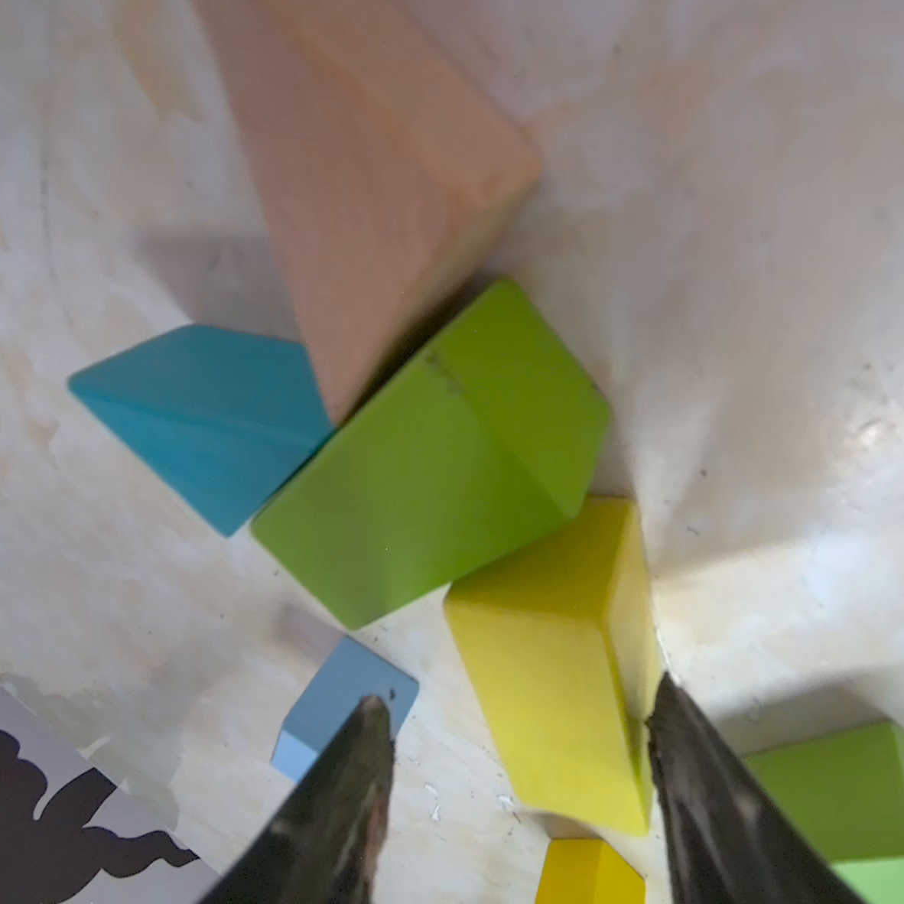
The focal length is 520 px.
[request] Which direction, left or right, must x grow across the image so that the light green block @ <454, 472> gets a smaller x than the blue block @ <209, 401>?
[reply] left
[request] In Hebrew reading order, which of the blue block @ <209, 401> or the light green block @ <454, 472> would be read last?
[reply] the blue block
